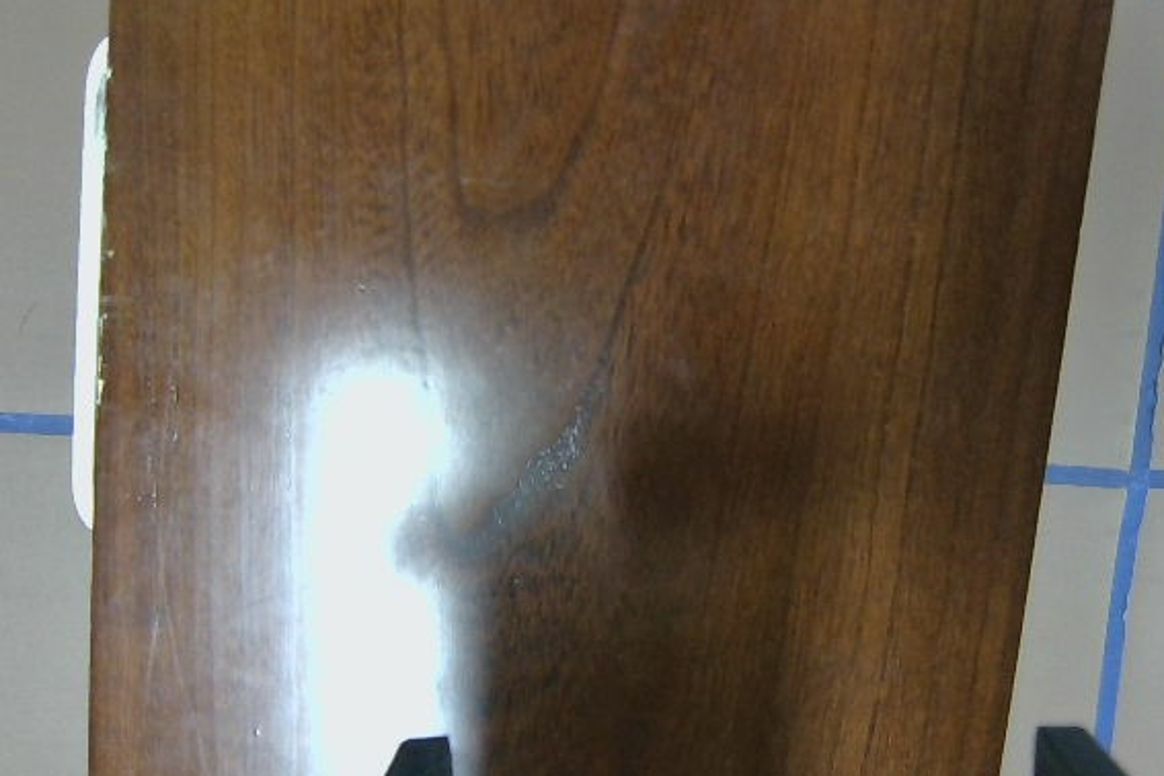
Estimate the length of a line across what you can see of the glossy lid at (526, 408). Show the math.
Physical size ≈ 25.5 cm
Endpoints: (99, 408), (1052, 408)
Apparent size = 1052 - 99 = 953 px
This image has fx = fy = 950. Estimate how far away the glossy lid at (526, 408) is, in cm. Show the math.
Depth = focal length * physical size / apparent size = 950 * 25.5 / 953 = 25.4 cm
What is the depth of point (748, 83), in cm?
24.6
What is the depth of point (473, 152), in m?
0.247
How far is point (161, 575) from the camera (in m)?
0.257
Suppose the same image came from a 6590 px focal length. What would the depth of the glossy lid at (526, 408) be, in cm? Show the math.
Depth = focal length * physical size / apparent size = 6590 * 25.5 / 953 = 176.3 cm
